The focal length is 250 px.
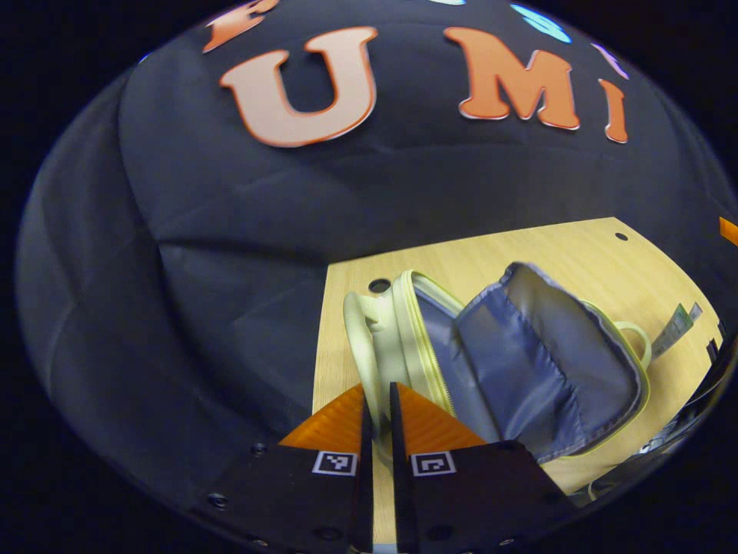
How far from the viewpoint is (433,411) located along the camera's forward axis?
0.100m

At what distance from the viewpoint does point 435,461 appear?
0.057 meters

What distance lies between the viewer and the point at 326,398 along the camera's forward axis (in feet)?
1.052

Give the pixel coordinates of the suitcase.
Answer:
[504, 362]

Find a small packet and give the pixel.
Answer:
[673,328]

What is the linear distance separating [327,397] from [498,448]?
31.8 cm

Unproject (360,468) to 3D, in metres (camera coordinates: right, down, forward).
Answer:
(-0.004, 0.074, 0.060)

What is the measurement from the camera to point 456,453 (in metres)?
0.057

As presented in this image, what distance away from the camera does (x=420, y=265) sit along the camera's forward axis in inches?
21.31

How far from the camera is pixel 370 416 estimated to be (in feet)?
0.323

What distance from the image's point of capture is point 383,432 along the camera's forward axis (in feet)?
0.326

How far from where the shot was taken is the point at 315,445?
7.4 centimetres

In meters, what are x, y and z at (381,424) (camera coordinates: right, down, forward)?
(0.005, 0.084, 0.103)
